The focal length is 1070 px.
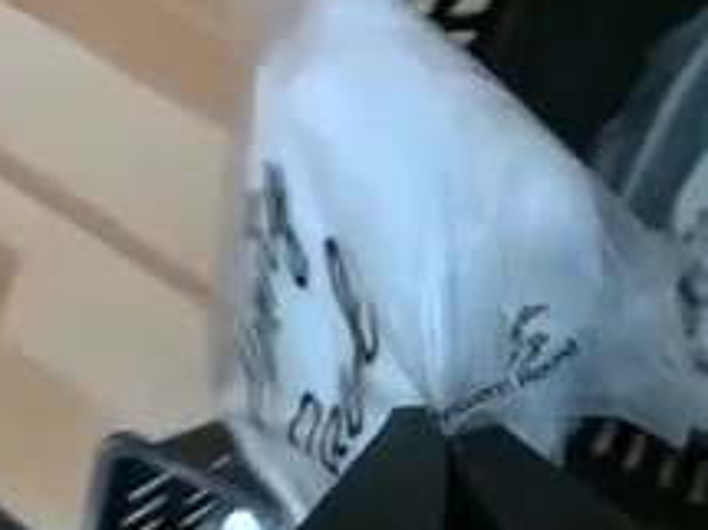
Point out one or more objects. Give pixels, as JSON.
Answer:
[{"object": "clear crinkly packet", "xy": [390, 314]}]

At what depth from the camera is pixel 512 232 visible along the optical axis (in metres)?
0.118

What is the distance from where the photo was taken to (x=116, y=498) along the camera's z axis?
0.724 feet

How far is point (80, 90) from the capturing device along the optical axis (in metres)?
0.259

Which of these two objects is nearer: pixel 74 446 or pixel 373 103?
pixel 373 103

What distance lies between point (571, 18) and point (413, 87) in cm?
9.5

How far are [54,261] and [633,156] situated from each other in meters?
0.154

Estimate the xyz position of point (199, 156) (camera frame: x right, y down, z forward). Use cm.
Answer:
(-3.6, -2.6, 25.2)

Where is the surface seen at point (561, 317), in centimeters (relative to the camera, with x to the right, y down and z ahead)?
(2.3, 0.6, 11.9)

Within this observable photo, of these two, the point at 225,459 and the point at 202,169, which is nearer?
the point at 225,459

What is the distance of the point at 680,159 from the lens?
0.628 ft

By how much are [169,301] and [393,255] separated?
0.156m

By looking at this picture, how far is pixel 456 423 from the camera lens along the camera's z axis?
0.370 ft

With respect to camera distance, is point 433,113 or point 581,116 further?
point 581,116

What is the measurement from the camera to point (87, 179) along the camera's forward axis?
0.265 m

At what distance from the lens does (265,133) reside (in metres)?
0.138

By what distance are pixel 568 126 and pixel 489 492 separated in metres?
0.142

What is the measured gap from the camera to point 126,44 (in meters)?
0.250
